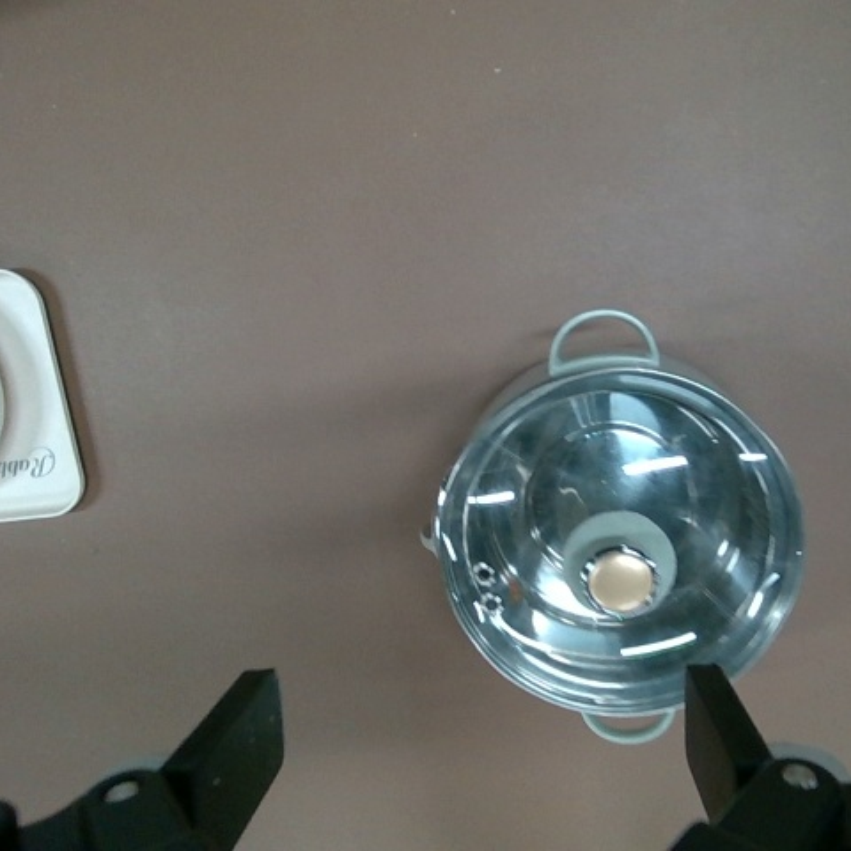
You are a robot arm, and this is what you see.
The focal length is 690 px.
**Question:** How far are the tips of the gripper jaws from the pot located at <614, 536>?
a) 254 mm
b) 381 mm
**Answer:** a

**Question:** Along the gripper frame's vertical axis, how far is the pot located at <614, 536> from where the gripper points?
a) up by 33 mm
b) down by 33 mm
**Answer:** b

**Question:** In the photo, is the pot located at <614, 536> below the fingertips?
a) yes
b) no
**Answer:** b

